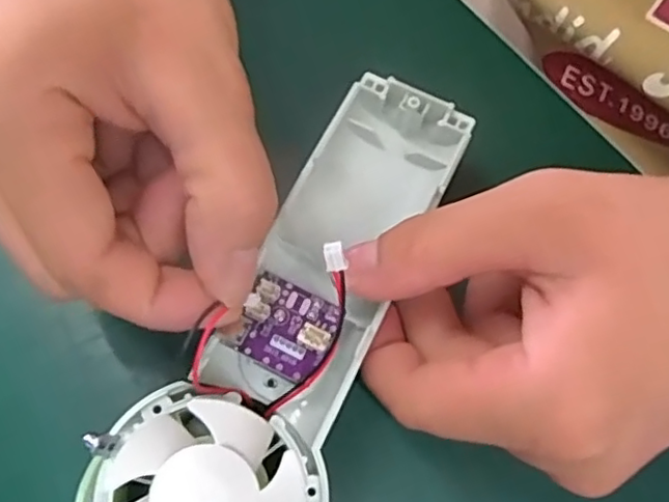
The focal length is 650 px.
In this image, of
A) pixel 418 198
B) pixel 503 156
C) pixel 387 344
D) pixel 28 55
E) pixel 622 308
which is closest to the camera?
pixel 28 55

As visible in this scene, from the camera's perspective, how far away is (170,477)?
0.499ft

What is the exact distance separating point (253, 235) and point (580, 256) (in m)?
0.081

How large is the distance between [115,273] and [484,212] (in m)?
0.094

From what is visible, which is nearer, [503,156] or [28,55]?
[28,55]

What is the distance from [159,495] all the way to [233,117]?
0.093 m

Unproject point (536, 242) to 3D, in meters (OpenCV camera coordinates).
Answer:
(0.050, -0.002, 0.167)

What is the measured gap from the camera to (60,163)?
141 mm

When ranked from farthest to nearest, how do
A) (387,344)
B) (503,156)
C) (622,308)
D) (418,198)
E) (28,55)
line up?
(503,156) > (418,198) > (387,344) > (622,308) > (28,55)

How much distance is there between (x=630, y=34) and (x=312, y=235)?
142 millimetres

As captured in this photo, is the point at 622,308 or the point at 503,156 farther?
the point at 503,156

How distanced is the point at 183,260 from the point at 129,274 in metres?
0.023

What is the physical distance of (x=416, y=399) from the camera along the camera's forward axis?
17.2 centimetres

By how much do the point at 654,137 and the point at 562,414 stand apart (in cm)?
15.2

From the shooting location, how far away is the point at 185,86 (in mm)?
158

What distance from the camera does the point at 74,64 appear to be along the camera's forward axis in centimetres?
14.2

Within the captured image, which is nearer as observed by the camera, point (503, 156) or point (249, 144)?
point (249, 144)

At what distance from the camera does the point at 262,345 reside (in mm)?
186

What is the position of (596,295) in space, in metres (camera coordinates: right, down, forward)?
(0.063, 0.011, 0.159)

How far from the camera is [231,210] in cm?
16.0

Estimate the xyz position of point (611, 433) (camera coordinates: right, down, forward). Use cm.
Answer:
(6.2, 4.1, 14.7)

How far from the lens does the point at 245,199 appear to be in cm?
16.2

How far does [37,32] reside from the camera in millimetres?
138
